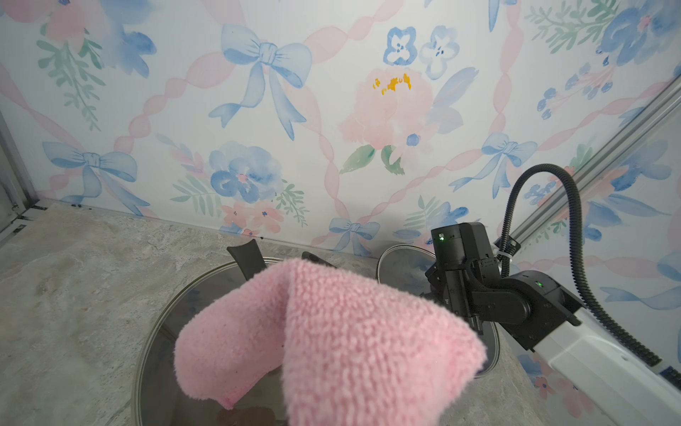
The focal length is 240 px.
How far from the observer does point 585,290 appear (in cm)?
23.9

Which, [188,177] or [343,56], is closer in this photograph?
[343,56]

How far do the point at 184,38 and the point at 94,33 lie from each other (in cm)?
12.2

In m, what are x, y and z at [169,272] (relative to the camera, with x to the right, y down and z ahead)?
(-0.321, 0.099, 0.461)

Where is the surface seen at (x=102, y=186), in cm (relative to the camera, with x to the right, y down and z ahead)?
(-48.1, -5.9, 49.0)

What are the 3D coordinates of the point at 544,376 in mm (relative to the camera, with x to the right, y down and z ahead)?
(565, 401, 640)

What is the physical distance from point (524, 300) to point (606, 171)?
2.055 ft

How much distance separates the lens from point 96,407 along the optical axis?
0.305 metres

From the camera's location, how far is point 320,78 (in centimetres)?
43.0

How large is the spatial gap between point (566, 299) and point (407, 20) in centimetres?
43.7

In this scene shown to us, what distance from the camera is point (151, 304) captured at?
1.346 ft

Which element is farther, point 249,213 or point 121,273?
point 249,213

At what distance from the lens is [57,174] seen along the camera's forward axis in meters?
0.462

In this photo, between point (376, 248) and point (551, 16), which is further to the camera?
point (376, 248)

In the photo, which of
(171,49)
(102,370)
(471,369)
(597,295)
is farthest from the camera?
(597,295)

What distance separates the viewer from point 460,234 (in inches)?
12.78

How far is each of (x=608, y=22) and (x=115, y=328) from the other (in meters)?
0.980

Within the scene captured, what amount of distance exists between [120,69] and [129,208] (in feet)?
0.910

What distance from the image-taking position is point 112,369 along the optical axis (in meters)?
0.335

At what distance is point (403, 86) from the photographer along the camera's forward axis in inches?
18.04

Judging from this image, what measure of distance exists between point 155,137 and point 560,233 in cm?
101.7

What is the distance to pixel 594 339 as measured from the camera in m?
0.222

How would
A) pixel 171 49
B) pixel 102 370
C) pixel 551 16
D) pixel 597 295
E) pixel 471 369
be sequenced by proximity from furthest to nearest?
pixel 597 295 > pixel 551 16 > pixel 171 49 > pixel 102 370 > pixel 471 369
